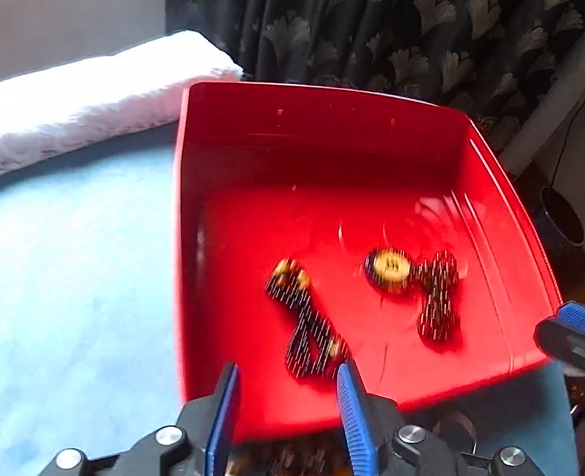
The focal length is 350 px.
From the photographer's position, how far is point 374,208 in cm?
27.6

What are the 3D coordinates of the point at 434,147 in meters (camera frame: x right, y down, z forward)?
(0.136, -0.090, 0.304)

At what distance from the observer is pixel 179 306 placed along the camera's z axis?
0.14m

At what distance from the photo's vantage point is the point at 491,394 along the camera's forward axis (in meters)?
0.20

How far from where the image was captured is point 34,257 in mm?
197

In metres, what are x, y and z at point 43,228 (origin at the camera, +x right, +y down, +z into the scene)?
(-0.187, -0.013, 0.210)

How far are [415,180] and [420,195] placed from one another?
0.059 feet

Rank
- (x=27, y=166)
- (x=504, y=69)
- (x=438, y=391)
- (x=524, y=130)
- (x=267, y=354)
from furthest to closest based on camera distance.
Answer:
(x=524, y=130) > (x=504, y=69) > (x=27, y=166) > (x=267, y=354) > (x=438, y=391)

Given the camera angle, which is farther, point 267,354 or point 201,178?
point 201,178

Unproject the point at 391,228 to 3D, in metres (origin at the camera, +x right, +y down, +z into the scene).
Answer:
(0.079, -0.009, 0.269)

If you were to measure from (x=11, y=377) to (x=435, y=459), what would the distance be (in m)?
0.23

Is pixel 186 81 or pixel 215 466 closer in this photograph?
pixel 215 466

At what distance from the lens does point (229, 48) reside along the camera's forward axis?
0.73 meters

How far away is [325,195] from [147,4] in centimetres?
68.5

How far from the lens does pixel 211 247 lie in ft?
0.75

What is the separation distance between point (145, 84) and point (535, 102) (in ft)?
3.83

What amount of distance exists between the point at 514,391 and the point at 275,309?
200mm

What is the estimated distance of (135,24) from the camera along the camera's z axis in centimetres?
62.6

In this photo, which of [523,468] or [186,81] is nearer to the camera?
[523,468]

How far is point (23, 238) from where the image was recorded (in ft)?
0.66

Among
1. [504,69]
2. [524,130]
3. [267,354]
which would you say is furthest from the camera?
[524,130]

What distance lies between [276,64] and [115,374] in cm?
79.2

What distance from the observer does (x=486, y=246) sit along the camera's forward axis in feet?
0.87
